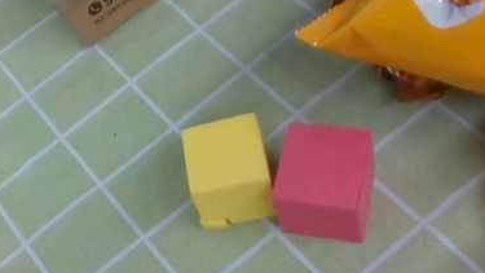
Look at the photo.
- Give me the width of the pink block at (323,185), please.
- 0.039 m.
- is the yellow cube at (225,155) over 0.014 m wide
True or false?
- True.
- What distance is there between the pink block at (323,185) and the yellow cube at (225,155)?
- 0.046 m.
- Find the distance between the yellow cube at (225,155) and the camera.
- 0.345 m.
